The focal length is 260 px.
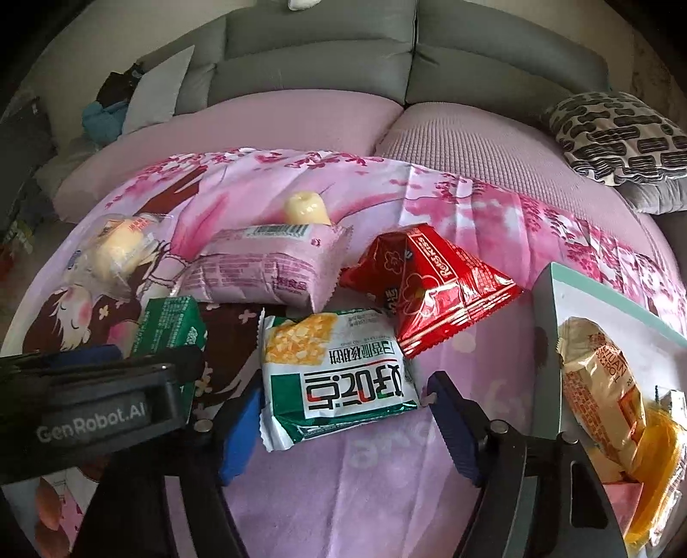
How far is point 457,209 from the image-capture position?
21.0 cm

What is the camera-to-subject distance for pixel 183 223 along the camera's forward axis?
19.5cm

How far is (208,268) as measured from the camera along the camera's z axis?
136 millimetres

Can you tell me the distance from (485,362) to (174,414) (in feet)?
0.473

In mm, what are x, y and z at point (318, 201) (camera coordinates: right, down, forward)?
(-20, -68, 168)

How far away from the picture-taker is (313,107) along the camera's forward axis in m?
0.471

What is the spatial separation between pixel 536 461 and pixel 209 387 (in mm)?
149

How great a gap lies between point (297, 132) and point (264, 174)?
0.671 feet

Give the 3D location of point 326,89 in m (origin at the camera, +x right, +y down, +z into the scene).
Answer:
(-0.070, -0.679, 0.635)

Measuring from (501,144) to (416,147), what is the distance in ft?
0.552

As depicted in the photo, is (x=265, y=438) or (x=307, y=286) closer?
(x=265, y=438)

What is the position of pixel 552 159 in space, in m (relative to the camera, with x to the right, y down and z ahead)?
(0.361, -0.254, 0.310)

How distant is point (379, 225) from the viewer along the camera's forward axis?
19.3 cm

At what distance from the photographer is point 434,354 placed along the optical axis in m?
0.133

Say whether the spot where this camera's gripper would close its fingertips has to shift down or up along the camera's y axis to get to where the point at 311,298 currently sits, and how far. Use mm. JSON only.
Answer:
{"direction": "up", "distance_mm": 39}

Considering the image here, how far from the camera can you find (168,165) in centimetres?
29.9

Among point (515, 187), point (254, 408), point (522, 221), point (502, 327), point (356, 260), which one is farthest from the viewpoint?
point (515, 187)

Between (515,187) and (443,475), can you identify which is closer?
(443,475)

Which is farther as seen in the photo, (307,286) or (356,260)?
(356,260)

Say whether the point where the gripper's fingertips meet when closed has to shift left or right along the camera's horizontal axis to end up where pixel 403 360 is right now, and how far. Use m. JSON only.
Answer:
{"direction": "right", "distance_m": 0.022}

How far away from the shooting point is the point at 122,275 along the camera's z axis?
14.4 cm

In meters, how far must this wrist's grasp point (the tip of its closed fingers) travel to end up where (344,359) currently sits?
0.027

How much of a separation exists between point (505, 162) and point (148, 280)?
0.444 meters

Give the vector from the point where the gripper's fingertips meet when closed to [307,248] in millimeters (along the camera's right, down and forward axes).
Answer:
(-22, -64, 3)

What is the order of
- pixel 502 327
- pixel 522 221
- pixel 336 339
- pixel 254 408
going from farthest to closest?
pixel 522 221 > pixel 502 327 > pixel 336 339 > pixel 254 408

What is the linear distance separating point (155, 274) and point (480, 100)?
0.876 meters

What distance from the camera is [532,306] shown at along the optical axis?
15.0cm
